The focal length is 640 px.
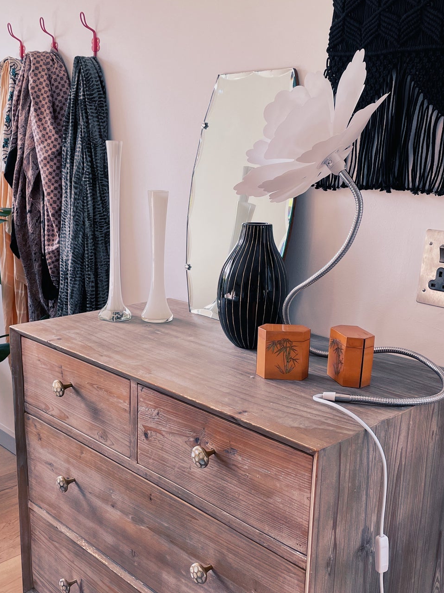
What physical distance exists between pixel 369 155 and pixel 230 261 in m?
0.34

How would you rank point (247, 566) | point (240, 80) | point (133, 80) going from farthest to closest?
1. point (133, 80)
2. point (240, 80)
3. point (247, 566)

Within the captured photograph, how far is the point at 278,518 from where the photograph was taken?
0.94 metres

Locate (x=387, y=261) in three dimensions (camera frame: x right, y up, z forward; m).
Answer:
(0.33, 0.07, 1.28)

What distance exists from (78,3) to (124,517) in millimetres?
1444

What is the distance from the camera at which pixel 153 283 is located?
145 cm

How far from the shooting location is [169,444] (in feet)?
3.60

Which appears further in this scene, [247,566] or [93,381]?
[93,381]

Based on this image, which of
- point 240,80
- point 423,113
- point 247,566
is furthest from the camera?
point 240,80

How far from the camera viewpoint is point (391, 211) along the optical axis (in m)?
1.27

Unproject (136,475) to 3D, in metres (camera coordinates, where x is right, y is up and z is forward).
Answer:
(-0.16, -0.34, 1.18)

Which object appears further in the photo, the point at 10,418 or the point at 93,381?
the point at 10,418

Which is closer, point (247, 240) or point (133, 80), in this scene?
point (247, 240)

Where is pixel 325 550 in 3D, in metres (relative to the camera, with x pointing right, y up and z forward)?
(0.15, -0.37, 0.91)

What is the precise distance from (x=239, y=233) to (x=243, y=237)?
8.5 inches

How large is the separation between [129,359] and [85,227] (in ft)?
2.45

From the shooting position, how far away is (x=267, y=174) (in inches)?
42.8

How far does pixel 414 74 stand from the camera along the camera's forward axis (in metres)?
1.20

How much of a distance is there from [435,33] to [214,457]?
0.82 m

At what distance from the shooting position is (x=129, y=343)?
130 centimetres

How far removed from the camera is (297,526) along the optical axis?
2.98 feet

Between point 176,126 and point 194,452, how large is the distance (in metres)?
0.93

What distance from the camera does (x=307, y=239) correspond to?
1.41 m
